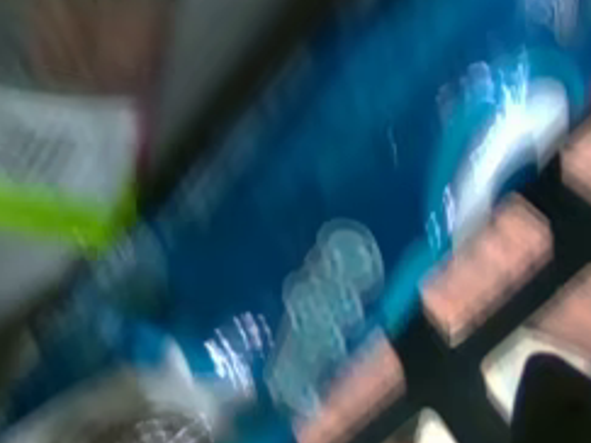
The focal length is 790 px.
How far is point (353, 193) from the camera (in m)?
0.121
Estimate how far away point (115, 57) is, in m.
0.131
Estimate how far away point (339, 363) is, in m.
0.126
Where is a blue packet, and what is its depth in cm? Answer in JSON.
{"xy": [507, 13], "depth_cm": 11.4}
